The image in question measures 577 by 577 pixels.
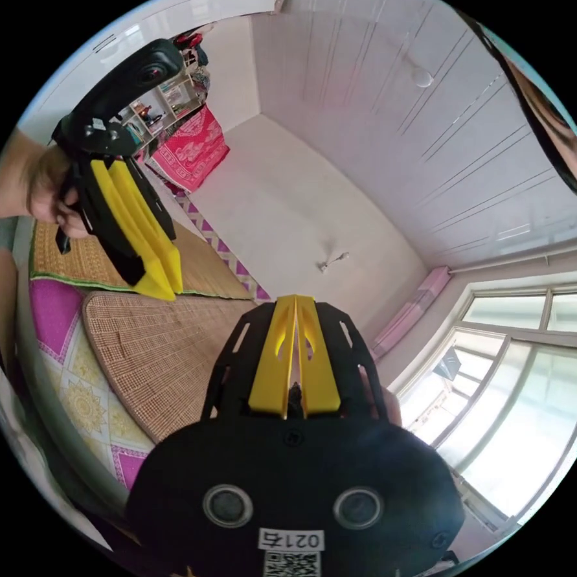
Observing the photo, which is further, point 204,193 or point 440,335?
point 204,193

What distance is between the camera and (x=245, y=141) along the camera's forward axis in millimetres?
3000

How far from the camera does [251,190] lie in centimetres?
297.3

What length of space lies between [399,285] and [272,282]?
2.228 metres

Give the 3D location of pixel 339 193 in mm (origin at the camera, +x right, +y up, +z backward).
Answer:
(880, 1684, -2944)

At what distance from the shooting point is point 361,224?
2933 millimetres

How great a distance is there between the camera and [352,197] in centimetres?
294.2

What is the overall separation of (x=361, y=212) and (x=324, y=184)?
81.7 cm

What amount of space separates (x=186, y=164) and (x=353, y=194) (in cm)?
298.9

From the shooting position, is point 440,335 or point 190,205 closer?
point 440,335

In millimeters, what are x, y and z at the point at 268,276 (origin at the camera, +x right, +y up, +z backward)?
(-321, 194, -2932)

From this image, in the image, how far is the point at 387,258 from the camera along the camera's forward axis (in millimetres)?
2926

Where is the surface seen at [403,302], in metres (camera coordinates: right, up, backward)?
(2.077, -0.242, -2.931)

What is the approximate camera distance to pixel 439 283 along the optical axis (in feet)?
8.461

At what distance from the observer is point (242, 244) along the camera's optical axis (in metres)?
2.948

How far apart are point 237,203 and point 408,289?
3401 mm

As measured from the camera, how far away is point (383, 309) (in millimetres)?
2929

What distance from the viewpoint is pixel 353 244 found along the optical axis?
9.614ft

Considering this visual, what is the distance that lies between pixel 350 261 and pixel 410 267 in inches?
47.25

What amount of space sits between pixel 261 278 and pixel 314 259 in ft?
2.927
